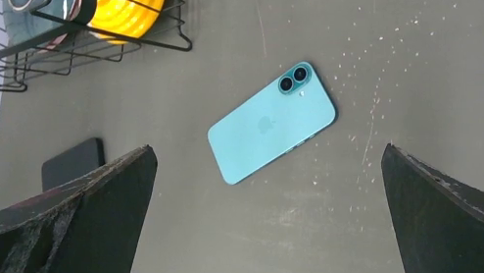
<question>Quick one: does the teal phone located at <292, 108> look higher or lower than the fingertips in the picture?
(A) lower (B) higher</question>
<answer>(B) higher</answer>
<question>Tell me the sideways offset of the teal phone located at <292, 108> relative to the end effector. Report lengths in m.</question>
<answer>Right 0.018 m.</answer>
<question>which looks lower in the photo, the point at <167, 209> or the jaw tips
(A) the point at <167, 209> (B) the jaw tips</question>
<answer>(A) the point at <167, 209></answer>
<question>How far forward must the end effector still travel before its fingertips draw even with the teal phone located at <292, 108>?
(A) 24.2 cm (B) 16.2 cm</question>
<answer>(B) 16.2 cm</answer>
